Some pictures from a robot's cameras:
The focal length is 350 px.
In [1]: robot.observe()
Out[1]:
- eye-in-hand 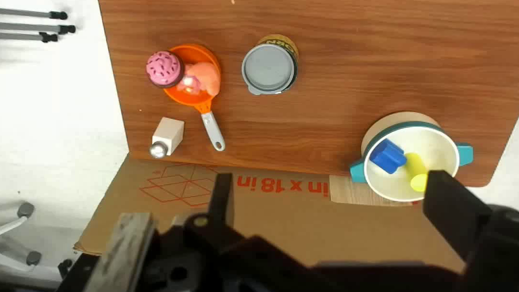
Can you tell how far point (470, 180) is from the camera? 55.3 centimeters
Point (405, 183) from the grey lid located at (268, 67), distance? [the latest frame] 27.5 centimeters
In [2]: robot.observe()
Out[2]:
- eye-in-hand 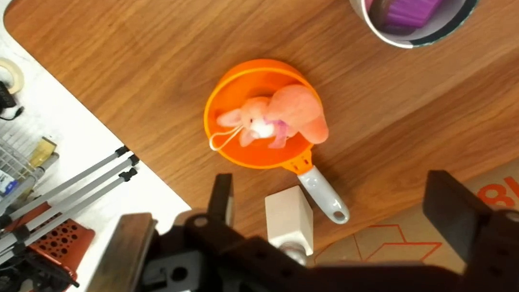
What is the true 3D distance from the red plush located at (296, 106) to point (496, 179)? 21.8 centimeters
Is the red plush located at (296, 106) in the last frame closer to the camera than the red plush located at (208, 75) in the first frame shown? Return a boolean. True
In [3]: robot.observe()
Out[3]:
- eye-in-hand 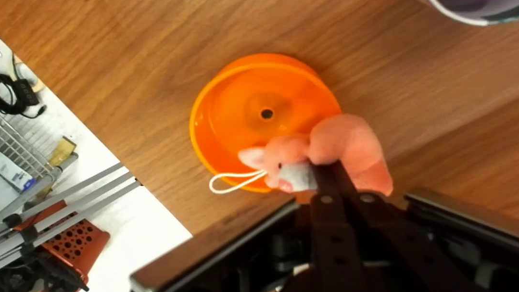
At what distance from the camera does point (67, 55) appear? 23.6 centimeters
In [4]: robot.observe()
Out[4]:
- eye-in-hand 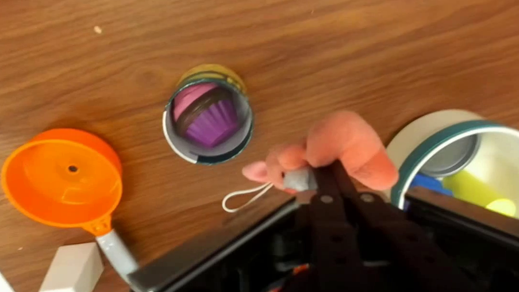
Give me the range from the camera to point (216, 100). 25.3 centimeters
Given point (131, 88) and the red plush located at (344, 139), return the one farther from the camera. Point (131, 88)
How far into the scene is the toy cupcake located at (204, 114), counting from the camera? 25.3 centimeters
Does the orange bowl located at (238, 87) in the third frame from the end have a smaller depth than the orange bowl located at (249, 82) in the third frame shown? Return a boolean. False
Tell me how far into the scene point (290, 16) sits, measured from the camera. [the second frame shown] 25.5 centimeters
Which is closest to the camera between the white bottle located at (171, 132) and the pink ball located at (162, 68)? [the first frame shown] The pink ball
